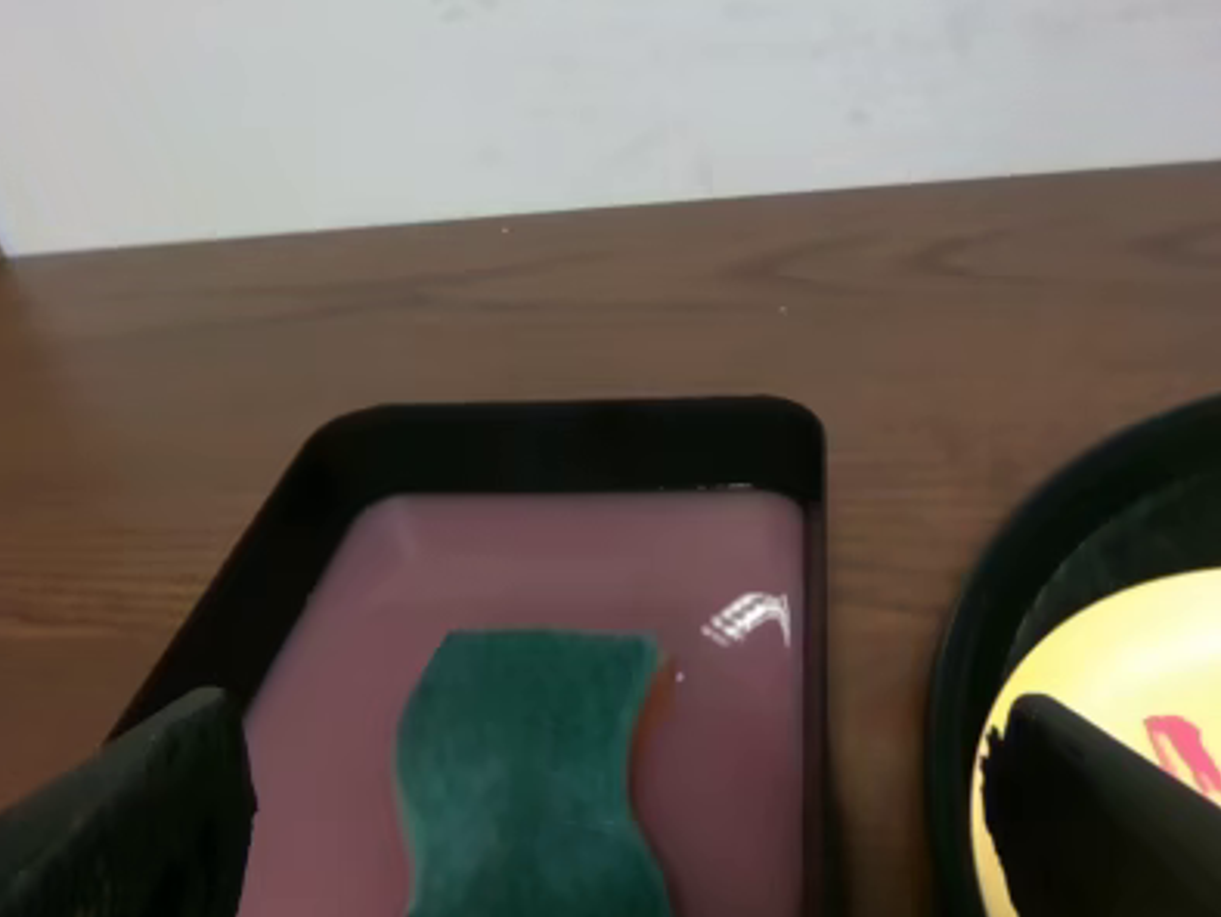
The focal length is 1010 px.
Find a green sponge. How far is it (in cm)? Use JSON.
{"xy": [528, 850], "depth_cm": 23.3}
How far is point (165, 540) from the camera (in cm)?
39.8
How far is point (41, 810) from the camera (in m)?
0.068
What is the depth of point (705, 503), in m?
0.369
